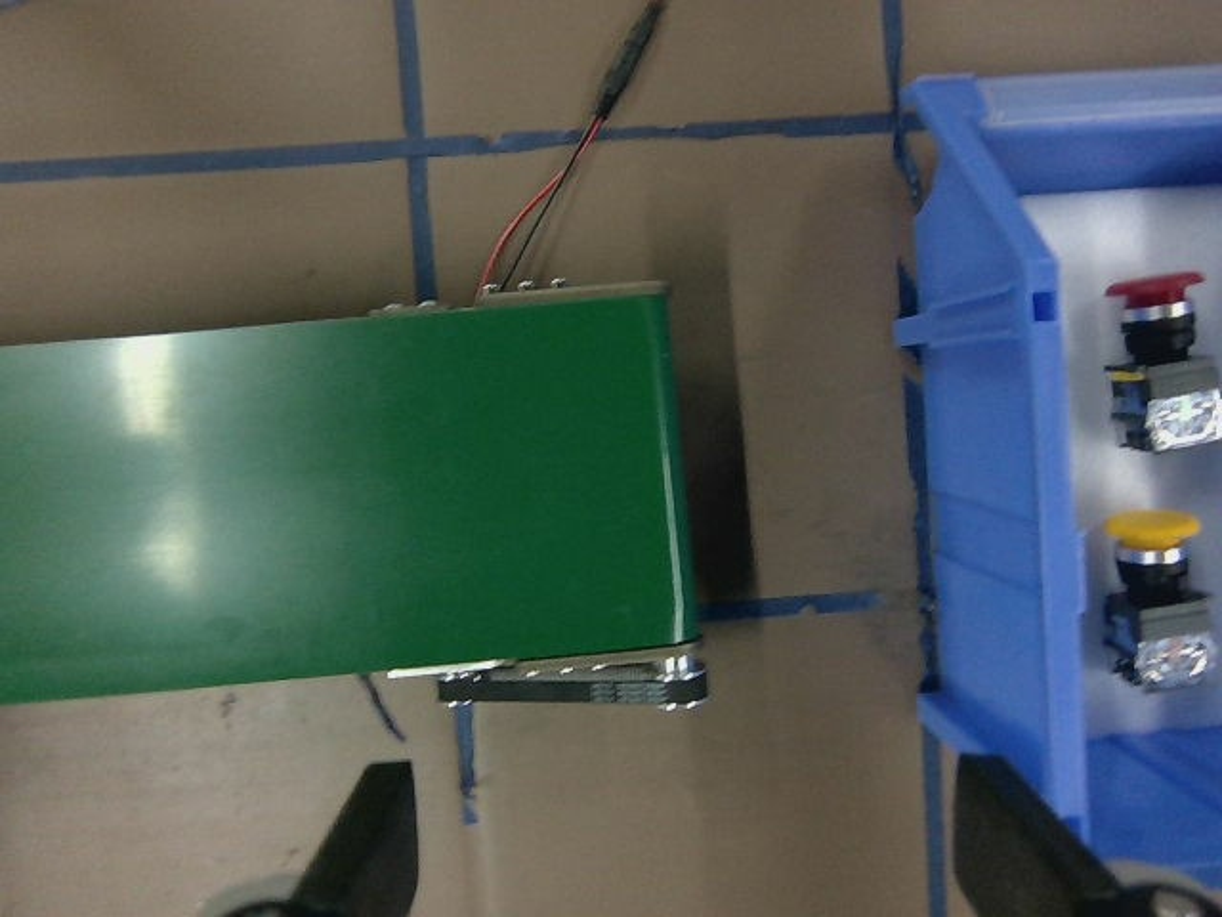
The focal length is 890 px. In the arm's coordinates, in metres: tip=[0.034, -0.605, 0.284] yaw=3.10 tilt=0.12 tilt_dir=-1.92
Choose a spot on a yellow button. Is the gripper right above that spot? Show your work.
Yellow button: pixel (1142, 530)
Going straight down, the gripper lands at: (627, 595)
Offset right in the picture: about 0.230 m
Offset up in the picture: about 0.022 m
Picture right, in the arm's axes = (cos(yaw), sin(yaw)) = (cos(3.10), sin(3.10)) = (-0.999, 0.042)
Picture up, in the arm's axes = (-sin(yaw), cos(yaw)) = (-0.042, -0.999)
Move = offset right * picture right + offset up * picture up = 0.230 * (-0.999, 0.042) + 0.022 * (-0.042, -0.999) = (-0.231, -0.012) m
New position = tip + move = (0.034, -0.605) + (-0.231, -0.012) = (-0.197, -0.617) m
Distance to move = sqrt((-0.231)^2 + (-0.012)^2) = 0.231 m
Lined up (within 0.02 m)? 0.231 >= 0.02, so no
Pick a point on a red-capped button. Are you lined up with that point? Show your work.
Red-capped button: pixel (1169, 287)
Going straight down, the gripper lands at: (627, 595)
Offset right in the picture: about 0.239 m
Offset up in the picture: about 0.127 m
Picture right, in the arm's axes = (cos(yaw), sin(yaw)) = (cos(3.10), sin(3.10)) = (-0.999, 0.042)
Picture up, in the arm's axes = (-sin(yaw), cos(yaw)) = (-0.042, -0.999)
Move = offset right * picture right + offset up * picture up = 0.239 * (-0.999, 0.042) + 0.127 * (-0.042, -0.999) = (-0.244, -0.117) m
New position = tip + move = (0.034, -0.605) + (-0.244, -0.117) = (-0.210, -0.722) m
Distance to move = sqrt((-0.244)^2 + (-0.117)^2) = 0.271 m
Lined up (within 0.02 m)? 0.271 >= 0.02, so no
